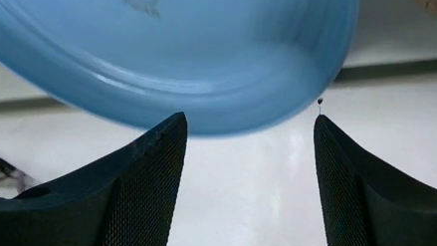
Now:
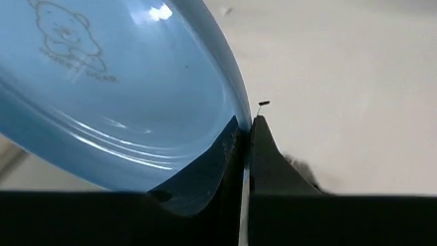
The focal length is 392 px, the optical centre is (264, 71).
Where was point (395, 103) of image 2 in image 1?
out of view
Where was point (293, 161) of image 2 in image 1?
out of view
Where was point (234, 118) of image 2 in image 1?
on the gripper
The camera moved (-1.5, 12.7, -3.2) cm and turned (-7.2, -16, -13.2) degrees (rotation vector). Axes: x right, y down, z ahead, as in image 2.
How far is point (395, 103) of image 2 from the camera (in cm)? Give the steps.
Same point in image 1: out of view, so can't triangulate
Depth by eye ≈ 42.0 cm
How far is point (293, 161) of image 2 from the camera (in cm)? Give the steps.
Same point in image 1: out of view, so can't triangulate
Depth by eye ≈ 72.0 cm
